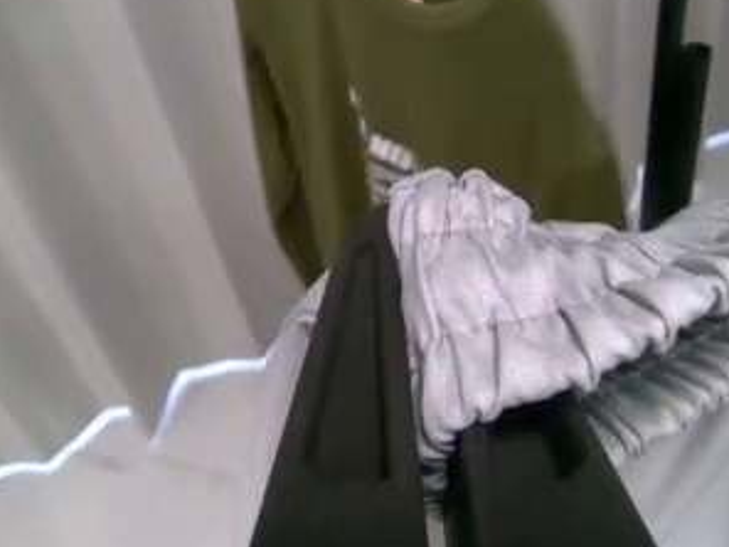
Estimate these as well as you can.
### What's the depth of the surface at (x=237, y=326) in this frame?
1.42 meters.

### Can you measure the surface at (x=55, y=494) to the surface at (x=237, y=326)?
0.41 meters.

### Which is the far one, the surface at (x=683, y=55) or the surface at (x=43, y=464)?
The surface at (x=43, y=464).

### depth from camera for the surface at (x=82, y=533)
1.27 meters.

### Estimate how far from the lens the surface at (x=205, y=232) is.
1.28 meters.

